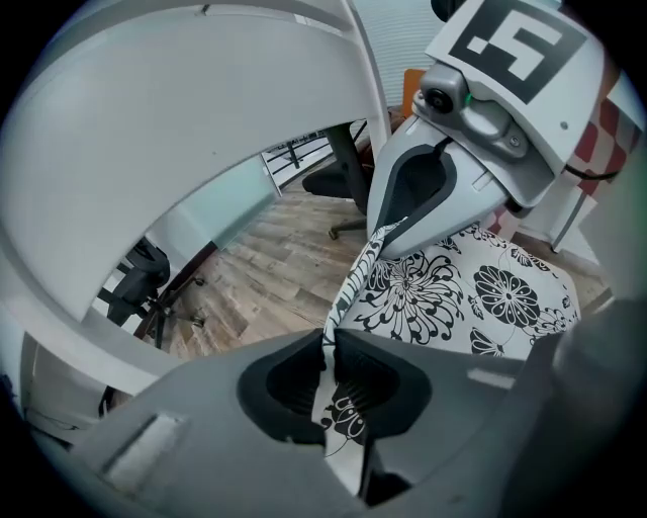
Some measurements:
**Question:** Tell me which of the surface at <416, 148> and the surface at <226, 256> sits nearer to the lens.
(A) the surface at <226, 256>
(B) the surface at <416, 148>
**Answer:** (B) the surface at <416, 148>

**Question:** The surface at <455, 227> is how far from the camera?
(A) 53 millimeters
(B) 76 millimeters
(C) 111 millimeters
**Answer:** (B) 76 millimeters

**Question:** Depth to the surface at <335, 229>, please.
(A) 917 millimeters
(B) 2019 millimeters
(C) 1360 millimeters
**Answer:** (A) 917 millimeters

